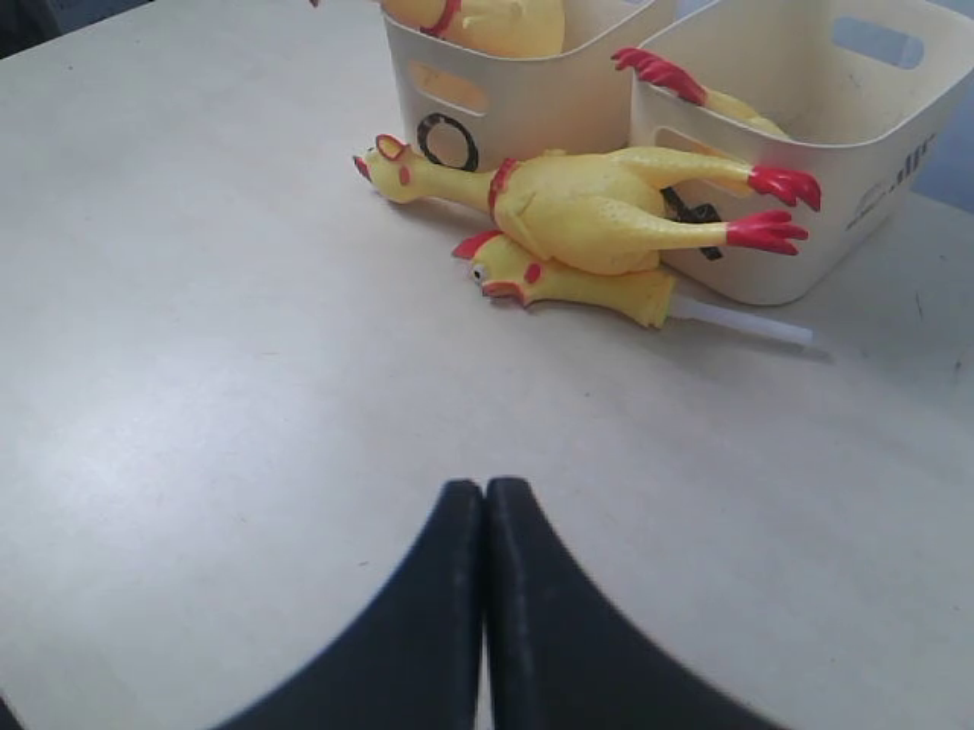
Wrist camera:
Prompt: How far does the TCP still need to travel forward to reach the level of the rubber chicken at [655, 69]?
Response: approximately 15.5 in

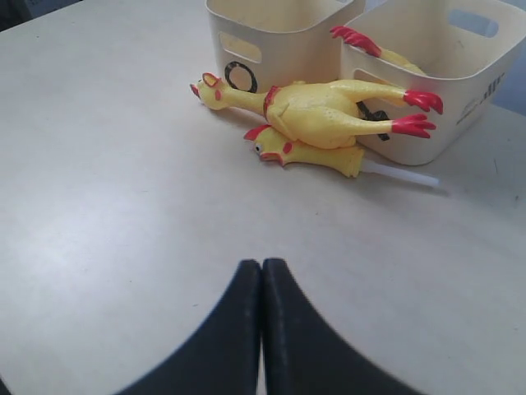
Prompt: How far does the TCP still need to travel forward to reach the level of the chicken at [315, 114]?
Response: approximately 15.0 in

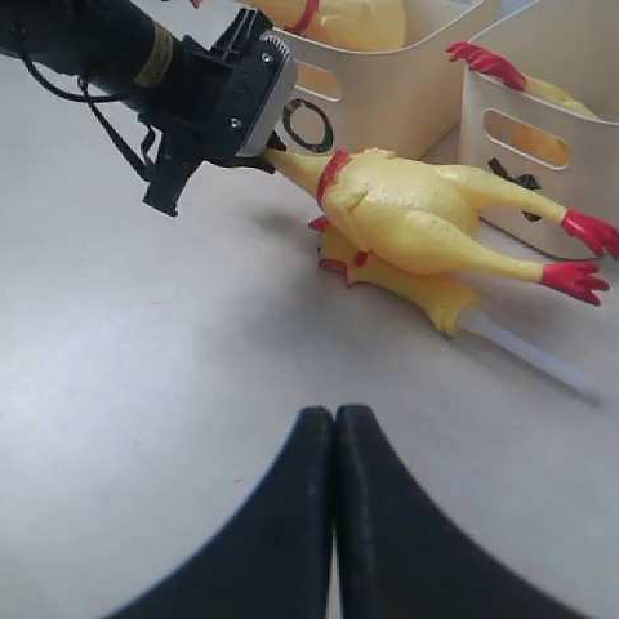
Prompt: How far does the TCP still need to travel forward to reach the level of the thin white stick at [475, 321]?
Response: approximately 13.9 in

